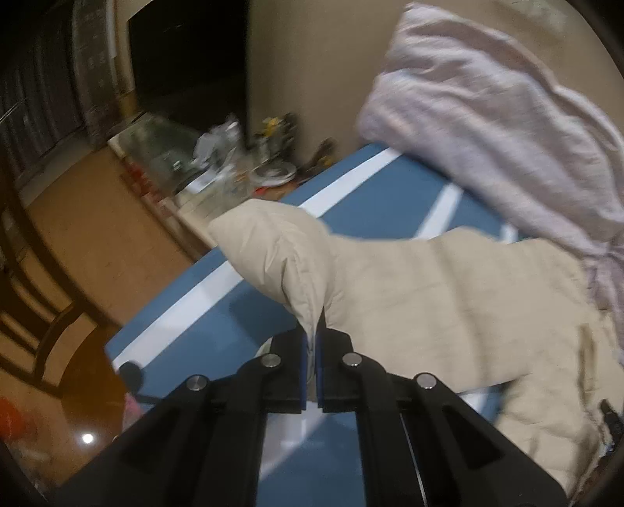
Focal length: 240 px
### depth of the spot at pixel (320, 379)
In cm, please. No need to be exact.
Its depth is about 7 cm.

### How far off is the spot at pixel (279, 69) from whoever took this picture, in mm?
Estimated at 591 mm.

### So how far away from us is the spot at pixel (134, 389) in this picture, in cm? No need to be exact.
Close to 15 cm.

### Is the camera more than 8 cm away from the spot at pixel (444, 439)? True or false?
False

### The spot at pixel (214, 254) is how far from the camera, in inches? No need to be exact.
Its depth is about 10 in.

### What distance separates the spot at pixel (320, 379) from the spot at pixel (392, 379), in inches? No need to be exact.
Roughly 1 in.

